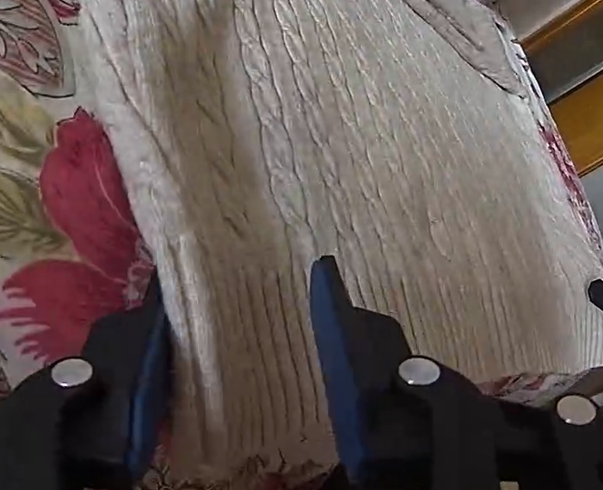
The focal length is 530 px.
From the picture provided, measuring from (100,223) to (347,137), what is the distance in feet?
0.392

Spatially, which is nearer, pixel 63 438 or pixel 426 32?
pixel 63 438

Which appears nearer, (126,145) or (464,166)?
(126,145)

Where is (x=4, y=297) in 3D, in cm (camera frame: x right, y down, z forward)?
(-6.0, 1.3, 9.6)

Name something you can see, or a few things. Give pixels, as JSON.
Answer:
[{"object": "cream cable-knit sweater", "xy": [296, 65]}]

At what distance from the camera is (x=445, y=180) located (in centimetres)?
27.1

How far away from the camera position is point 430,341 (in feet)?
0.647

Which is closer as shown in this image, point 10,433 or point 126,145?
point 10,433

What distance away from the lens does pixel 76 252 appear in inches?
4.44

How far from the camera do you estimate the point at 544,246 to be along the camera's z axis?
15.02 inches

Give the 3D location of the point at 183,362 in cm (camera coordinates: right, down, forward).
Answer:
(-2.3, 2.4, 10.3)

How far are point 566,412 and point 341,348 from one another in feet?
0.134

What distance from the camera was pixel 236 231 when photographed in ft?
0.470

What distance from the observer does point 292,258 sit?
0.158 meters

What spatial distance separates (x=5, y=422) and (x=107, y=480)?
1.7 cm

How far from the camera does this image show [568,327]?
34.2 cm

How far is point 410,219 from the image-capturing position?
22.4 centimetres

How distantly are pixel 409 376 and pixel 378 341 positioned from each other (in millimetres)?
13
